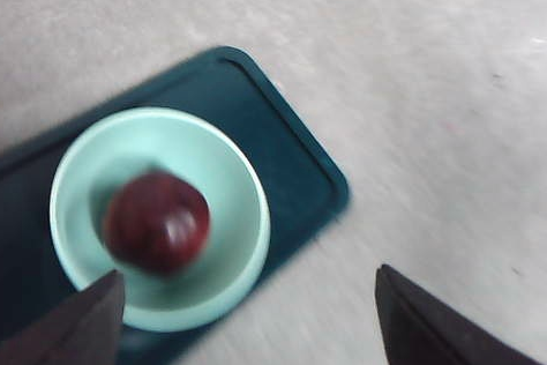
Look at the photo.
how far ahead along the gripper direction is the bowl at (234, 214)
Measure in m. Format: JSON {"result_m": 0.189}
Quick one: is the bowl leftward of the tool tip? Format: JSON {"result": true}
